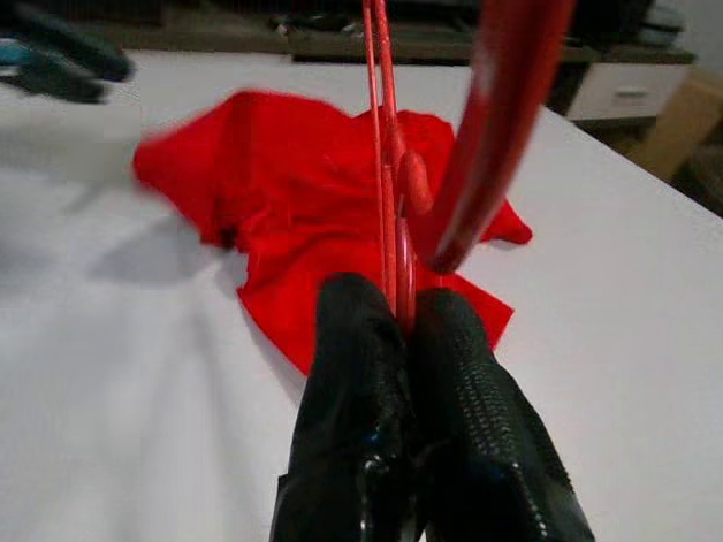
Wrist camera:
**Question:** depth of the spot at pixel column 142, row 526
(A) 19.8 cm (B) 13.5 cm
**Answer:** A

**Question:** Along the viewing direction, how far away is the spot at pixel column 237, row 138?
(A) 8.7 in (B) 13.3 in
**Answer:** B

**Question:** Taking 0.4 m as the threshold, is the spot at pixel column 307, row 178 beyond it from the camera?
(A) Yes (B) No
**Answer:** B

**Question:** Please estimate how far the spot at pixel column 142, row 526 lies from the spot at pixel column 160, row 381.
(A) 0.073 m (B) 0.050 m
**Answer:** A

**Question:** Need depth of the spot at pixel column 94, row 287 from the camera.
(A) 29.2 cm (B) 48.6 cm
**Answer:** A

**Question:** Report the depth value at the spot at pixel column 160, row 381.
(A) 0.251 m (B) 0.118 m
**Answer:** A

